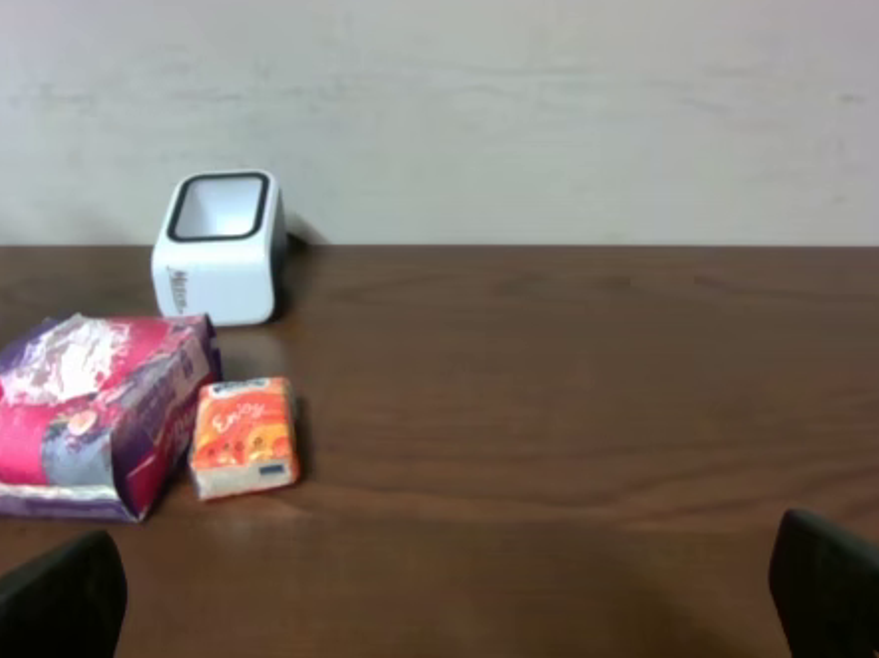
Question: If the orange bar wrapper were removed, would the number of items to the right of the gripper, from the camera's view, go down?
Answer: No.

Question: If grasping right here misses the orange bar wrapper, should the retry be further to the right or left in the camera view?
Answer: Left.

